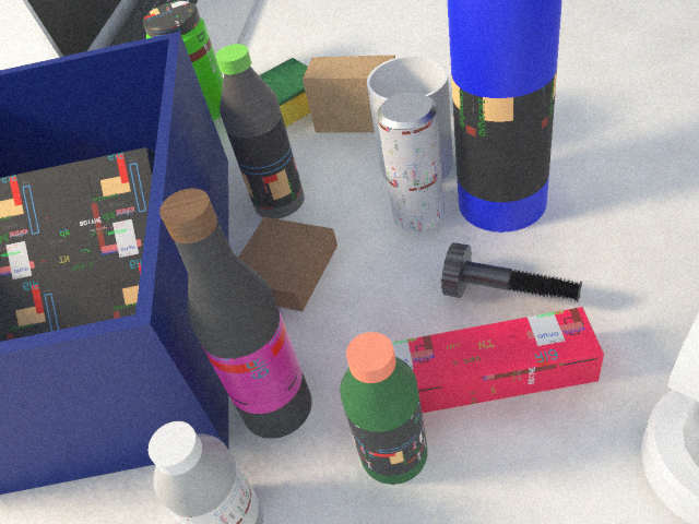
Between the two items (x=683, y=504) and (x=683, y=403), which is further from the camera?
(x=683, y=403)

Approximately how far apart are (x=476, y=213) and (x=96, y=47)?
698 mm

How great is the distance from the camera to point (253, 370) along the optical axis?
475 millimetres

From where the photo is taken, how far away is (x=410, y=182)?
625mm

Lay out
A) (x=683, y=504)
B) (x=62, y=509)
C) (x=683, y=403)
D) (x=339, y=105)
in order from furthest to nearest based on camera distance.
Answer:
(x=339, y=105)
(x=62, y=509)
(x=683, y=403)
(x=683, y=504)

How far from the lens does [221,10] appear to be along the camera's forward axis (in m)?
1.05

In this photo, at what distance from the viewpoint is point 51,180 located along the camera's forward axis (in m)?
0.58

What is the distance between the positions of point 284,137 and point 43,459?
35.8 cm

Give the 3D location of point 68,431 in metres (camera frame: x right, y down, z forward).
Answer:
(-0.207, 0.125, 0.497)

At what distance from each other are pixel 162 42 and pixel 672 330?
21.48 inches

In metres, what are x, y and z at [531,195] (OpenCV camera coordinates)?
(0.170, -0.062, 0.629)

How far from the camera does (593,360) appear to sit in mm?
511

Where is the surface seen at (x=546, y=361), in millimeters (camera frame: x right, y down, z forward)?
(149, 75, 508)

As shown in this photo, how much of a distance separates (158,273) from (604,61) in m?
0.62

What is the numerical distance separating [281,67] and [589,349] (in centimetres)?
54.1

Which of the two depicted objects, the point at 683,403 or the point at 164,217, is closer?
the point at 164,217

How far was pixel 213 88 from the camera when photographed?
0.84m

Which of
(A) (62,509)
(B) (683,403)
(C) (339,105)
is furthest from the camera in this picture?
(C) (339,105)

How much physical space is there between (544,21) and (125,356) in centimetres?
38.5

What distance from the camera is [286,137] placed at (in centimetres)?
67.6

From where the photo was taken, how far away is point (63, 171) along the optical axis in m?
0.58

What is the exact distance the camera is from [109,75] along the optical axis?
2.284ft
